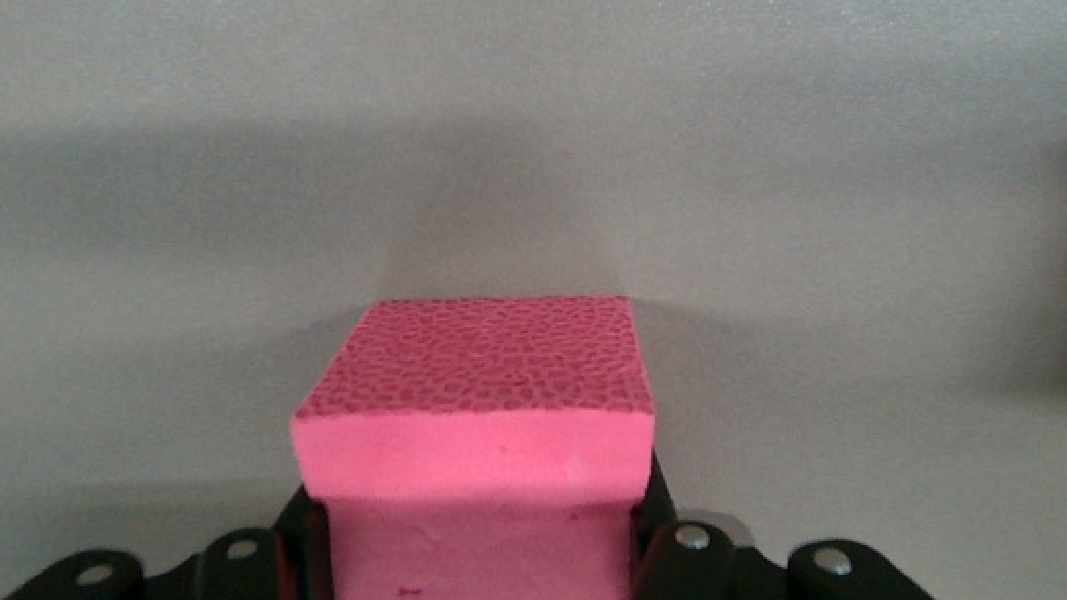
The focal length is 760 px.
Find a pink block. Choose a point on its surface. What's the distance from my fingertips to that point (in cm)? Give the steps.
Where the fingertips would meet: pixel (490, 469), depth ≈ 16.4 cm
Pink block: pixel (471, 440), depth ≈ 11.8 cm
Ahead = object depth − fingertip depth = 11.8 − 16.4 = -4.6 cm
Right of the fingertips ≈ 0.0 cm
Down from the fingertips ≈ -2.1 cm
Total distance = √(ahead² + right² + down²) = √((-4.6)² + 0.0² + (-2.1)²) = 5.1 cm
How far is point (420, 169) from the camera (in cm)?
17.3
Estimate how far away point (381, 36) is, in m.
0.17
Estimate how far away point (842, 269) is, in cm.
17.3
